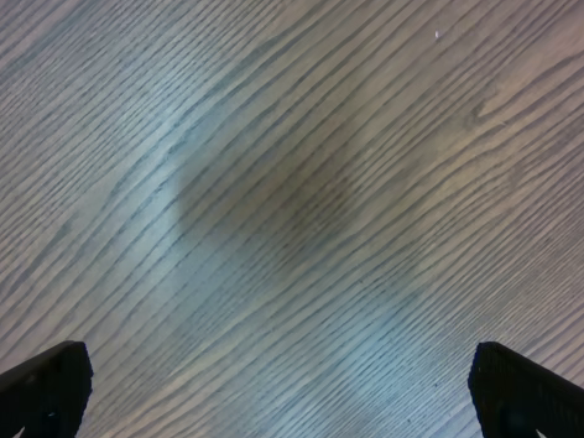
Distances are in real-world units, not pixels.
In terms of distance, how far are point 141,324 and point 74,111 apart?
5.53 inches

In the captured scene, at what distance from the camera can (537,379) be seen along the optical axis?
0.07m

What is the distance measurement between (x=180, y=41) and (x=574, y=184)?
11.02 inches

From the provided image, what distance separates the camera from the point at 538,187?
282 mm

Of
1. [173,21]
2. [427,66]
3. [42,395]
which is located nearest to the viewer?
[42,395]

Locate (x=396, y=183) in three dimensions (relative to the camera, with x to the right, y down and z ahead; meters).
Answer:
(0.069, -0.023, 0.268)

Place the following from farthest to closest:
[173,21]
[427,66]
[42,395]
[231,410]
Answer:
[231,410]
[427,66]
[173,21]
[42,395]

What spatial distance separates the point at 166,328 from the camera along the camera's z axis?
0.26m

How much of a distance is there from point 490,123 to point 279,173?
14.4 cm

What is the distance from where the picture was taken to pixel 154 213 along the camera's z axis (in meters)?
0.25

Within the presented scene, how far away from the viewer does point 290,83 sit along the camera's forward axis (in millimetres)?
247

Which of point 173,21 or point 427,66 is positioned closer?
point 173,21

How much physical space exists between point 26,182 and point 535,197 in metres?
0.33

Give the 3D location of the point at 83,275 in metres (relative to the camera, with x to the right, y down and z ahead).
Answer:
(-0.134, 0.036, 0.251)

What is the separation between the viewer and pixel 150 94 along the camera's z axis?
0.24m

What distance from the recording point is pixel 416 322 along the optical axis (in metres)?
0.29

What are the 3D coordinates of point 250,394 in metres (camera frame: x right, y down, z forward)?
(-0.029, 0.123, 0.280)

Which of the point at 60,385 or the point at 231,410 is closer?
the point at 60,385

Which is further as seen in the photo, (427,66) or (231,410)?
(231,410)

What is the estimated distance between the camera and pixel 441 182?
10.70 inches

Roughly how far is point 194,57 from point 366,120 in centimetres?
11.3

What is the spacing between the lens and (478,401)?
94 mm

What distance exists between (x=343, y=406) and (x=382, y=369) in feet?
0.13
